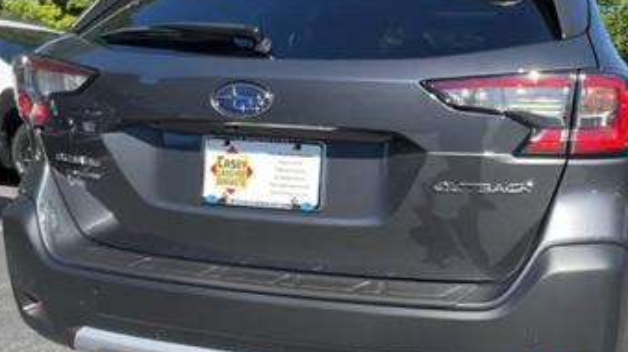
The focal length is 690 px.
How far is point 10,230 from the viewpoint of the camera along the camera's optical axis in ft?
7.21

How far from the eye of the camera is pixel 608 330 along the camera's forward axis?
176cm

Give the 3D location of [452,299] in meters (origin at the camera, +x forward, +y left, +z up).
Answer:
(1.76, -0.35, -0.31)

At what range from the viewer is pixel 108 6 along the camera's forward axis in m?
2.42

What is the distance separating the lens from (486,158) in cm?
173

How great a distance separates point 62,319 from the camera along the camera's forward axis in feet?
6.93

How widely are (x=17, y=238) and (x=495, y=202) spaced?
1.45 metres

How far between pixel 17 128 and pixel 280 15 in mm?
5316

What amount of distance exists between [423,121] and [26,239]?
4.16 feet

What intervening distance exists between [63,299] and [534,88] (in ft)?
4.80

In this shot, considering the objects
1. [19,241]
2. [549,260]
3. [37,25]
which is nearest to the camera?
[549,260]

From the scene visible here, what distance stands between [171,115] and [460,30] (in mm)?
842

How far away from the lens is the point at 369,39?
76.5 inches

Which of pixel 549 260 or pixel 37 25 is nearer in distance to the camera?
pixel 549 260

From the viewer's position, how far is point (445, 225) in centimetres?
179

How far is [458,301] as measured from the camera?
1.76 metres

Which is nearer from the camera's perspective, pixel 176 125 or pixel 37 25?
pixel 176 125

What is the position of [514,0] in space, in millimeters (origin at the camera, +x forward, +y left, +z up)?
(1986, -578, 505)

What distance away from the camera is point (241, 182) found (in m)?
1.95

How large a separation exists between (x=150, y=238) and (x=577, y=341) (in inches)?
47.5

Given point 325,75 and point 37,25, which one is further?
point 37,25

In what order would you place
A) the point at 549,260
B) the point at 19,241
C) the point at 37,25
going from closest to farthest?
1. the point at 549,260
2. the point at 19,241
3. the point at 37,25

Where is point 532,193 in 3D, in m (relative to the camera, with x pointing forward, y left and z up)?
(1.74, -0.55, -0.04)
